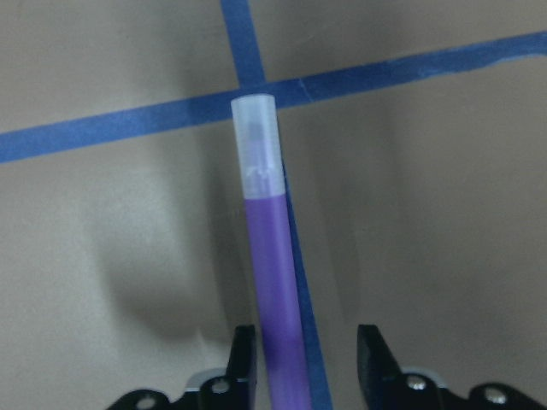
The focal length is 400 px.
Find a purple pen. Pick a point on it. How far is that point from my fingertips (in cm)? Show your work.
Where the fingertips would meet: pixel (306, 348), depth ≈ 16.0 cm
Purple pen: pixel (255, 121), depth ≈ 14.0 cm
Ahead = object depth − fingertip depth = 14.0 − 16.0 = -2.0 cm
Right of the fingertips ≈ -2.0 cm
Down from the fingertips ≈ -8.8 cm
Distance = √(ahead² + right² + down²) = √((-2.0)² + (-2.0)² + (-8.8)²) = 9.2 cm
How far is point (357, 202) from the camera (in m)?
0.161
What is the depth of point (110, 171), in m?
0.147
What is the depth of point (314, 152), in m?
0.156
